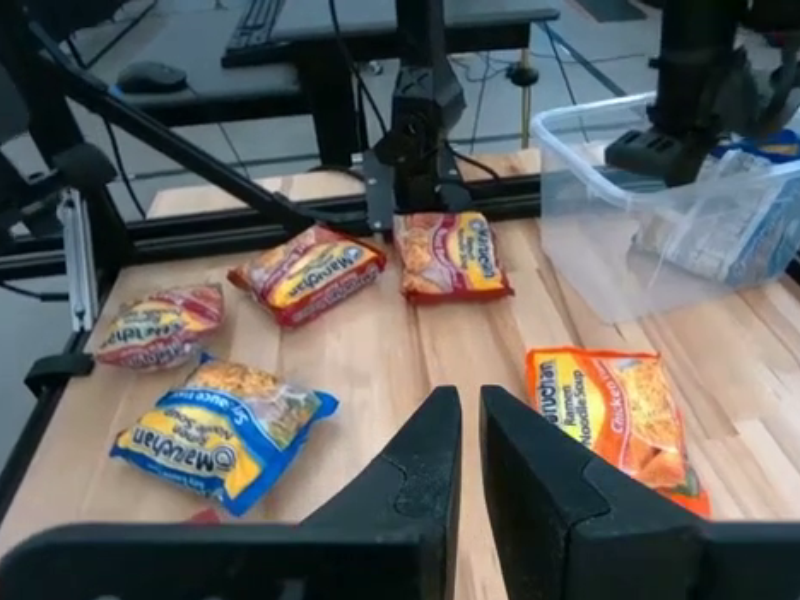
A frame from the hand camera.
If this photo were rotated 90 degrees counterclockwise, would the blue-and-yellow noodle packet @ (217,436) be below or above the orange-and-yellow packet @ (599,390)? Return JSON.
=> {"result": "below"}
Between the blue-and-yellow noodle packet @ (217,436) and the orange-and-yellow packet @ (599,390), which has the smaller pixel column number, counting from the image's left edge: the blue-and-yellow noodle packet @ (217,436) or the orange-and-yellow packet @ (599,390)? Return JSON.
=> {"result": "the blue-and-yellow noodle packet"}
